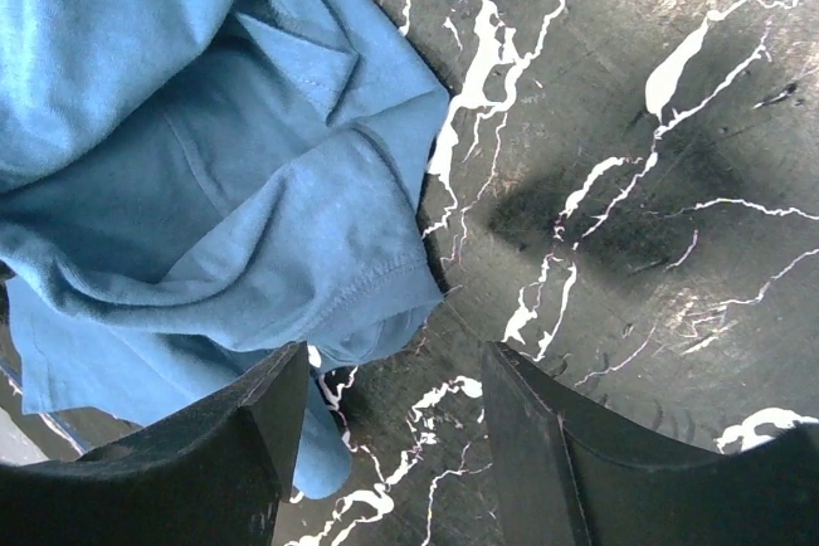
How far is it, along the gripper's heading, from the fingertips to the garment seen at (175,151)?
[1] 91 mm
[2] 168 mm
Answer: 1
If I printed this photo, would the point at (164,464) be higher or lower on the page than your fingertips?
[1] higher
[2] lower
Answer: 2
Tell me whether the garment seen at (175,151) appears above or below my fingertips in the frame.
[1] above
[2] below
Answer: 1
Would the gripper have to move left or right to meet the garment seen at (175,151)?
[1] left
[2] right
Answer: 1
